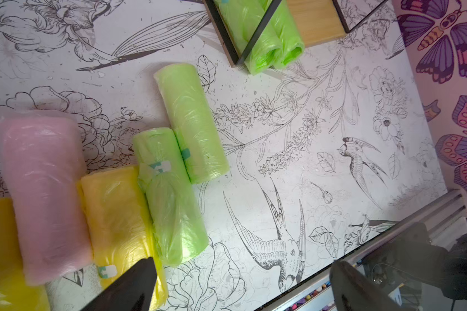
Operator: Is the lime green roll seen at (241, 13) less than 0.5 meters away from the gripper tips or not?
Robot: yes
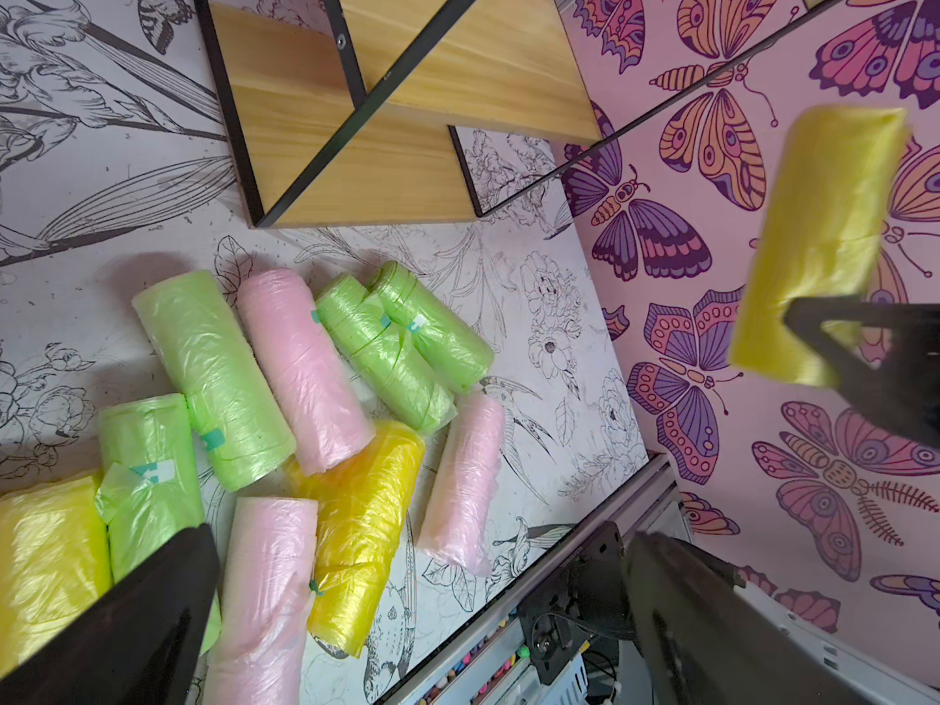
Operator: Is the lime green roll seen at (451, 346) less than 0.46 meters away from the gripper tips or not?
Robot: yes
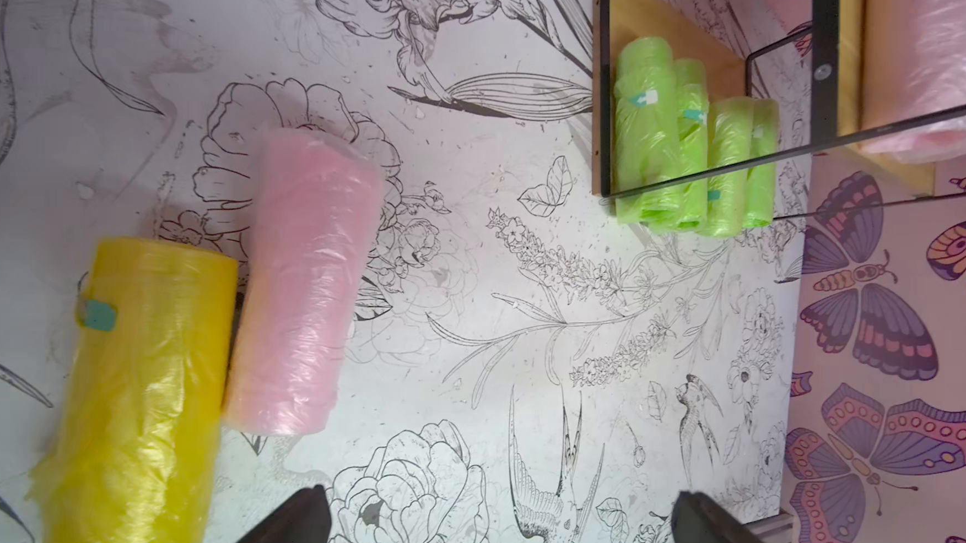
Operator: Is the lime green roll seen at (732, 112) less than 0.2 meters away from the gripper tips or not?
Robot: no
